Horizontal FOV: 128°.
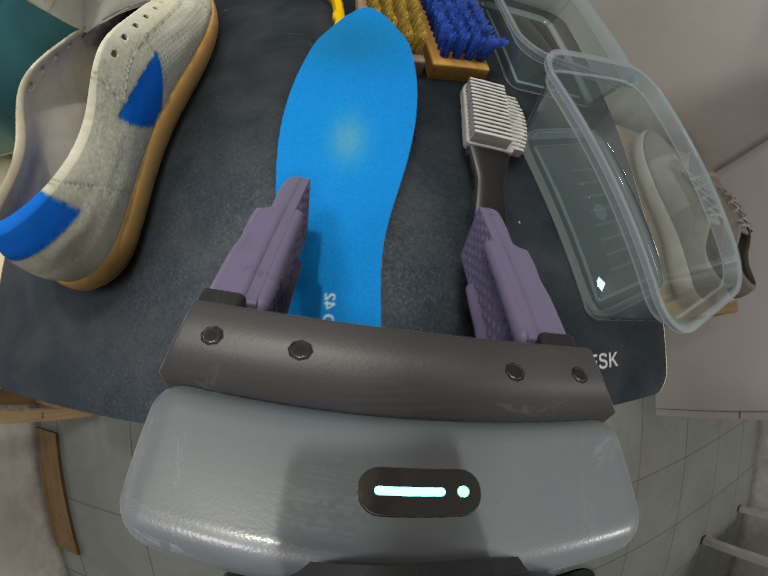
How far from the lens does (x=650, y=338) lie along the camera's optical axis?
0.194 m

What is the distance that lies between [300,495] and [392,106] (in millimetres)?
200

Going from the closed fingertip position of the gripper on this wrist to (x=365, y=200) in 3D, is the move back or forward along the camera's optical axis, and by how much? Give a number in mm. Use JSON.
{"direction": "forward", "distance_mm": 32}

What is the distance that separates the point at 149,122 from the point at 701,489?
1897mm

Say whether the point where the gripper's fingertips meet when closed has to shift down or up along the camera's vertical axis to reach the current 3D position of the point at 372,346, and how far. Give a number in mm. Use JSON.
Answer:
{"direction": "down", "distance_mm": 42}

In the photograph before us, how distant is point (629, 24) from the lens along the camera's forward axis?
260 mm

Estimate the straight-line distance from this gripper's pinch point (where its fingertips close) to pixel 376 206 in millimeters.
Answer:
35

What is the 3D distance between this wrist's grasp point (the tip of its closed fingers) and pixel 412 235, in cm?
3.7

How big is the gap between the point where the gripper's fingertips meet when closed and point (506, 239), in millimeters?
52

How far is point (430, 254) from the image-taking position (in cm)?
18.4

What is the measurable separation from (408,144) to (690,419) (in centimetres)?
149.2

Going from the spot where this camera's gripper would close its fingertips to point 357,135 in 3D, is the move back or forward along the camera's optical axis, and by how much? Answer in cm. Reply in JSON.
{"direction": "forward", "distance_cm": 3.7}

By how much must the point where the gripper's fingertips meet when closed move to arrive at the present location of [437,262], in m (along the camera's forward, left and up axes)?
(0.033, -0.026, -0.017)

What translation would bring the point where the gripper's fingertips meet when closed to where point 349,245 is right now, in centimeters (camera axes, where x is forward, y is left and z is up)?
(2.5, 2.1, -0.9)

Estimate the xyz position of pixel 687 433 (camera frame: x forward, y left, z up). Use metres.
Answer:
(0.876, -1.171, -0.562)

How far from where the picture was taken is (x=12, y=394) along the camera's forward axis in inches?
20.31

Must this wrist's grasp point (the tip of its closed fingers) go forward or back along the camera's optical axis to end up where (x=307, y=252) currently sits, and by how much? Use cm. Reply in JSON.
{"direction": "forward", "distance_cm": 2.1}

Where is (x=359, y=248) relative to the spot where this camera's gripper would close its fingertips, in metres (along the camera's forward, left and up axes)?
(0.025, 0.016, -0.011)

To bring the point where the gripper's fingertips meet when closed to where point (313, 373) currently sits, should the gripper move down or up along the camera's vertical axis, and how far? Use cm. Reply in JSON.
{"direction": "down", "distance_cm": 4.6}

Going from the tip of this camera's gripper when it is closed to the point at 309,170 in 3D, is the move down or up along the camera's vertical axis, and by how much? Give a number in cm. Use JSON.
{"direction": "up", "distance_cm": 3.5}
